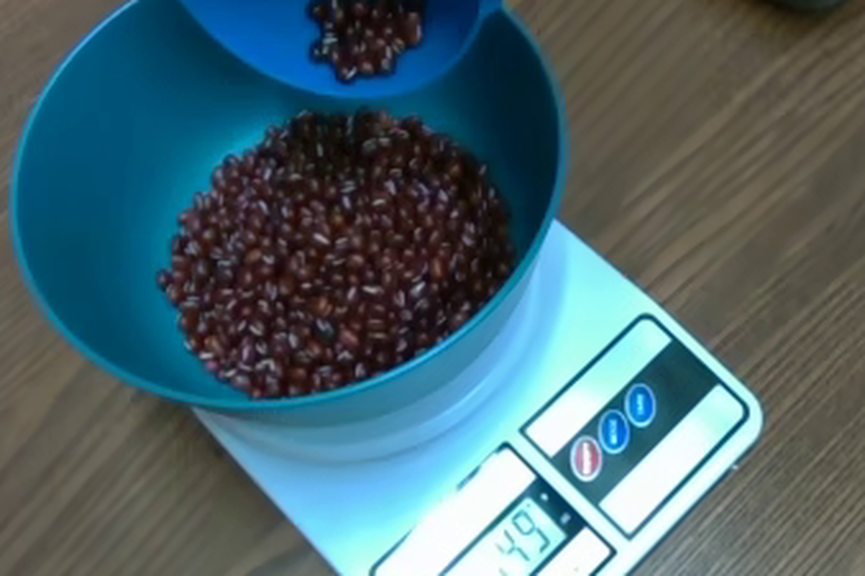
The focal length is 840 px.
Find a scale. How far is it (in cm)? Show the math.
Pixel: (479, 503)
Opposite edges: (336, 572), (641, 292)
Size in pixels = √((641 - 336)² + (572 - 292)²) = 414 px
True size ≈ 15.1 cm
Distance from the camera = focal length × true size / size in pixels = 840 × 15.1 / 414 = 30.6 cm
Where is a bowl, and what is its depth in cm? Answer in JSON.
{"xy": [157, 103], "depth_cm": 29.2}
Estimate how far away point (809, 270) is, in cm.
34.4
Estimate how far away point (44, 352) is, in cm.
34.1
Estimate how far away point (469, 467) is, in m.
0.296
